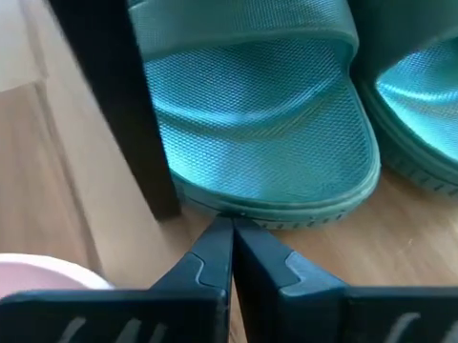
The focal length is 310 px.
Could you tell me the side and height adjustment to line the gripper up with the dark shelf leg at (123, 124) in centimetres? Answer: left: 2.8cm, up: 4.2cm
Depth estimate for the dark shelf leg at (123, 124), please. (Unit: centimetres) Answer: 6.7cm
